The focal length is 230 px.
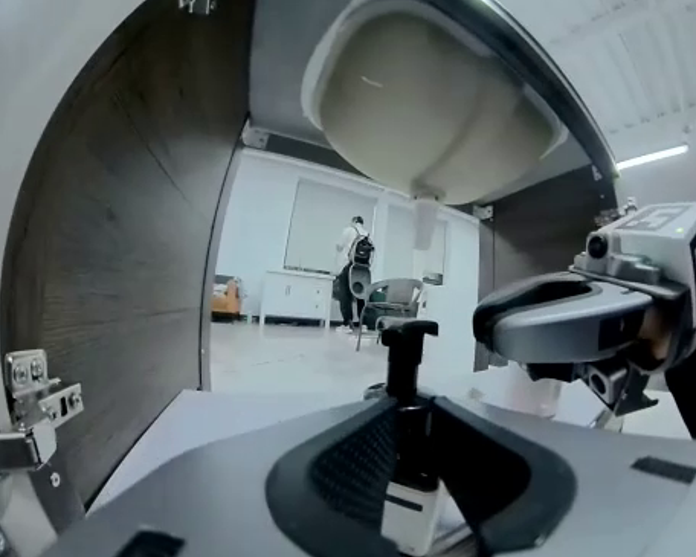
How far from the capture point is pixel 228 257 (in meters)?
3.600

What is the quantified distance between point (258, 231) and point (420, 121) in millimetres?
3875

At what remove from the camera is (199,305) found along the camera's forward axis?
1.291ft

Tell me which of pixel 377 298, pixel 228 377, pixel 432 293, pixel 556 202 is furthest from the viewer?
pixel 377 298

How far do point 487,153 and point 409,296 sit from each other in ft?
5.948

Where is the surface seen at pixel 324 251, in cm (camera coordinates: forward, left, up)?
(418.4, 42.5, 48.8)

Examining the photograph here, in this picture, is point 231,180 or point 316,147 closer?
point 231,180

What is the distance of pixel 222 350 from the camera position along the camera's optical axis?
1.503m

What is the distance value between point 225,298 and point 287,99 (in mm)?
3007

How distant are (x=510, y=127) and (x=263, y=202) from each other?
160.78 inches

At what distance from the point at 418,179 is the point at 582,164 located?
45.6 centimetres

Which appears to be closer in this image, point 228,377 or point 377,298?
point 228,377

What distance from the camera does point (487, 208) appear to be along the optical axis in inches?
26.48

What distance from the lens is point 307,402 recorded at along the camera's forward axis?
1.014ft

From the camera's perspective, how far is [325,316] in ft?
11.480

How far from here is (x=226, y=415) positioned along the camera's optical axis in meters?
0.249

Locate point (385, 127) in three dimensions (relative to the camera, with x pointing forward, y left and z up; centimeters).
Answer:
(31.9, -4.7, 23.4)

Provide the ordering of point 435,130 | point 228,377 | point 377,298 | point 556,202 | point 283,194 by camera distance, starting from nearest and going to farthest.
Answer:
point 435,130, point 556,202, point 228,377, point 377,298, point 283,194

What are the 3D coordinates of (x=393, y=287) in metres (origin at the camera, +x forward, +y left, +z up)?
(2.189, -0.428, -0.088)

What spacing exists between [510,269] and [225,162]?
0.749 metres

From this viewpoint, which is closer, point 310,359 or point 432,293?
point 310,359

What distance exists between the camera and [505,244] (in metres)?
0.594

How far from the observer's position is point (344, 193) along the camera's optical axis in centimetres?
437.9
